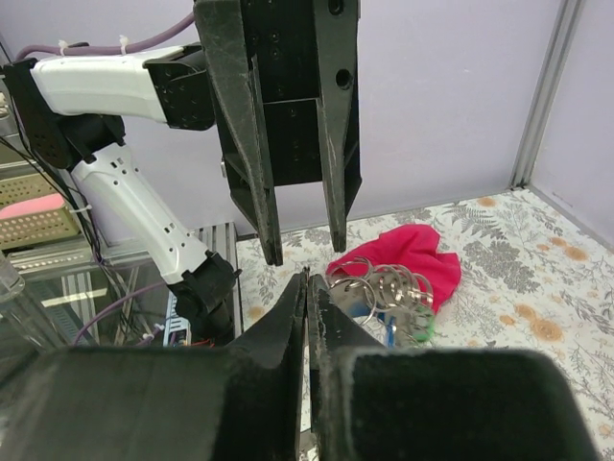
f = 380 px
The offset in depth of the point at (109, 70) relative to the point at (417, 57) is -0.395 metres.
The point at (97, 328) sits 0.672 metres from the camera.
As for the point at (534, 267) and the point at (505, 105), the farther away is the point at (505, 105).
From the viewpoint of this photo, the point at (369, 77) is 0.736 metres away.
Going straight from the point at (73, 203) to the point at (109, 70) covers 0.514 metres.
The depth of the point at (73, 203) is 0.746 metres.
